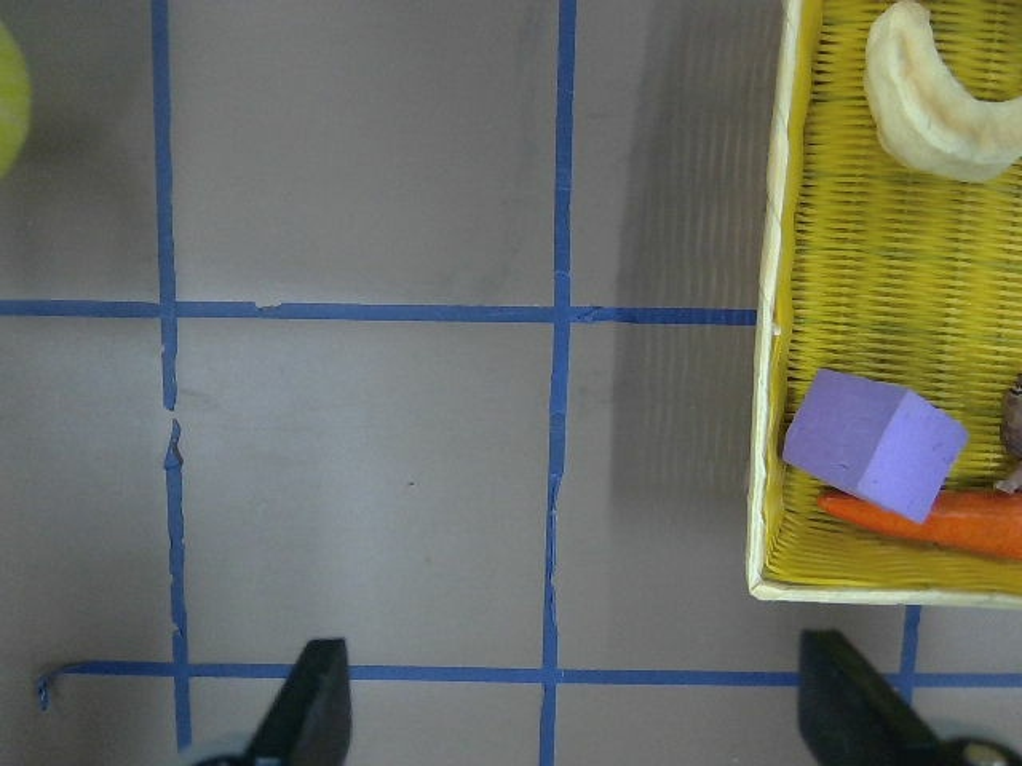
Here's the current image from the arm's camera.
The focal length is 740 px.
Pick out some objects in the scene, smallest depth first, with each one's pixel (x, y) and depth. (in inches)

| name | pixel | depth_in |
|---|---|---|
| purple cube | [882, 444] | 15.0 |
| peeled banana | [922, 114] | 15.7 |
| orange carrot | [984, 522] | 17.0 |
| yellow basket | [879, 268] | 17.8 |

